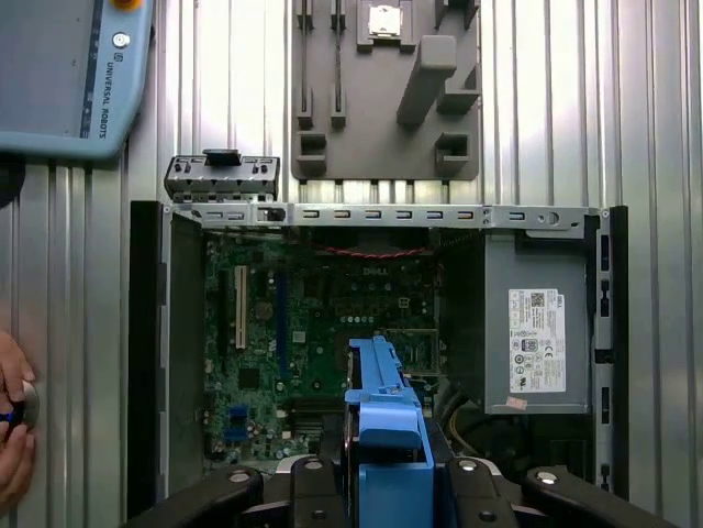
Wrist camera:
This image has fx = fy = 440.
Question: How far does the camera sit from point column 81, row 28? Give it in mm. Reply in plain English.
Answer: Point column 81, row 28 appears at a camera distance of 445 millimeters.

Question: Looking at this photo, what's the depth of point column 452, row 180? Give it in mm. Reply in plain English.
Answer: From the lens, point column 452, row 180 is about 482 millimeters away.

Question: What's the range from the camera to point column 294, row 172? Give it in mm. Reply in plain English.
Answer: The estimated depth of point column 294, row 172 from the camera is 472 millimeters.

